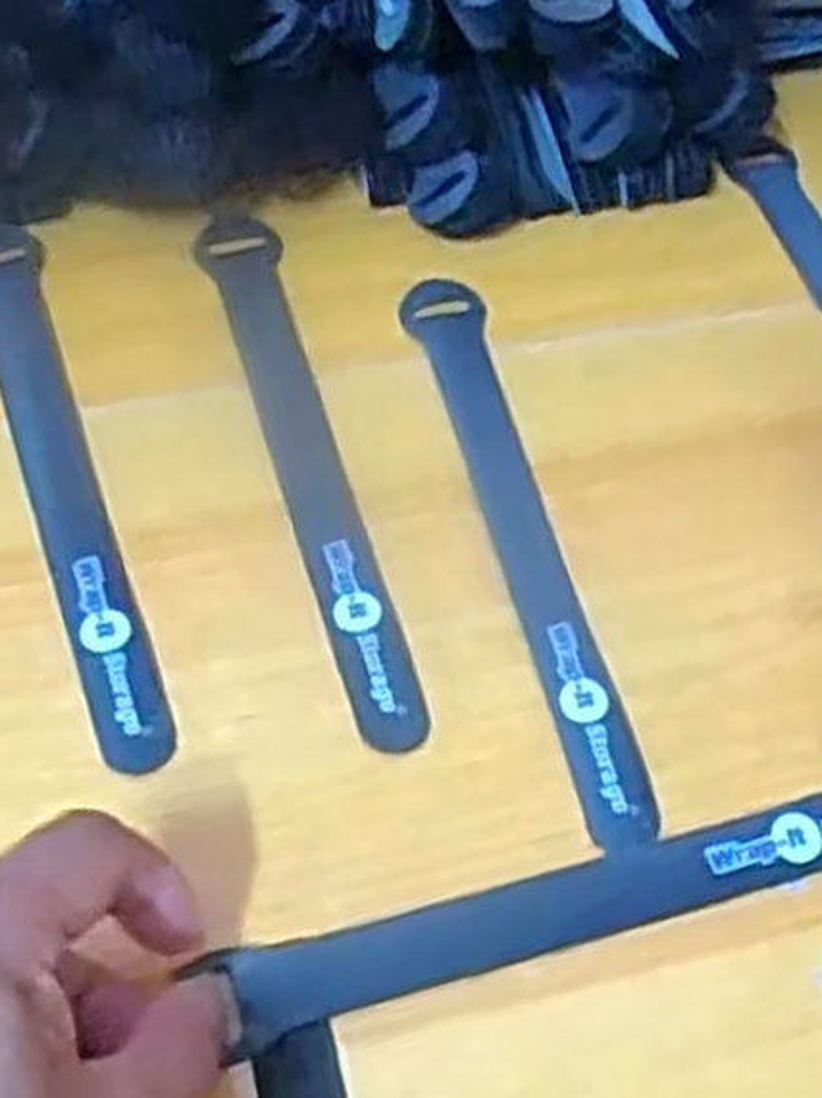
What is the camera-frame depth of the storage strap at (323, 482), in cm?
41.9
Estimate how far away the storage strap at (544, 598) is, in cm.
41.3
